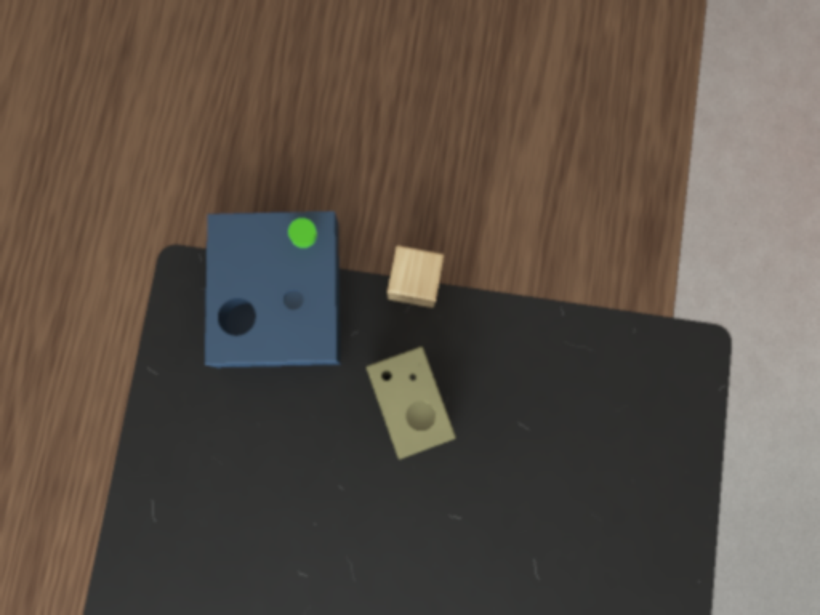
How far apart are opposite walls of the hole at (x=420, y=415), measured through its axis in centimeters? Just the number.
1.9

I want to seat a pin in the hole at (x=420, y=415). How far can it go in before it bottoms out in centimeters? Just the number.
0.4

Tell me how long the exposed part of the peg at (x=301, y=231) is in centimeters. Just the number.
0.9

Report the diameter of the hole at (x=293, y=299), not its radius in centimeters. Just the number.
1.4

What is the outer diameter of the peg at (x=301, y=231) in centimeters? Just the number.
1.9

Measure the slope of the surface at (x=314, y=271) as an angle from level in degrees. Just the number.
0

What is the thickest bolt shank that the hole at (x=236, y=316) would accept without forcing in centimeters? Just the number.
2.6

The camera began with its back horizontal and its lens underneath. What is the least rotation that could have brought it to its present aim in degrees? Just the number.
9

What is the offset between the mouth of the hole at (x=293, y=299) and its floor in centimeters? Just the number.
0.4

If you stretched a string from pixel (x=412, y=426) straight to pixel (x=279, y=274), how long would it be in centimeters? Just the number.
14.0

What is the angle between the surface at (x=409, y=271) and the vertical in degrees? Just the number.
90

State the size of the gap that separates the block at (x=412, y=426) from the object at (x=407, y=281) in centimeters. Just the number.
3.5

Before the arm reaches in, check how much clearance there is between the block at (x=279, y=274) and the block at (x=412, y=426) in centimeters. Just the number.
2.2

